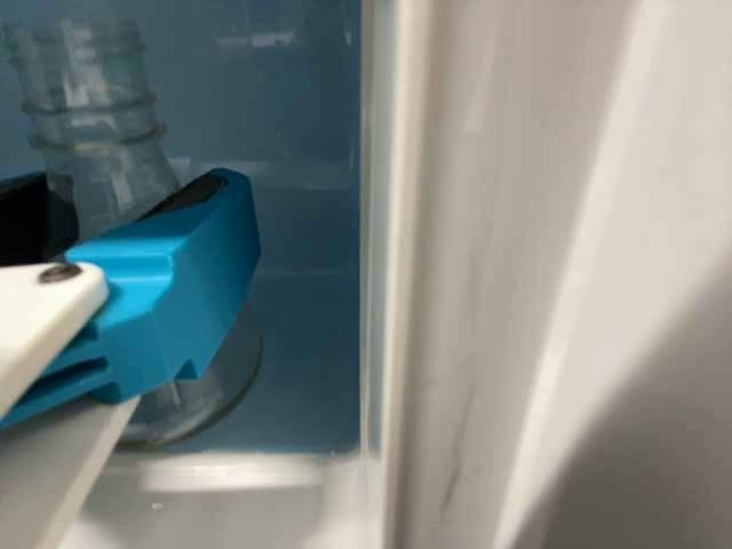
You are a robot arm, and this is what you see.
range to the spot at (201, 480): 0.169 meters
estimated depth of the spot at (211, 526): 0.157 meters
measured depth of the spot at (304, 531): 0.157 meters
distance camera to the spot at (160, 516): 0.159 meters
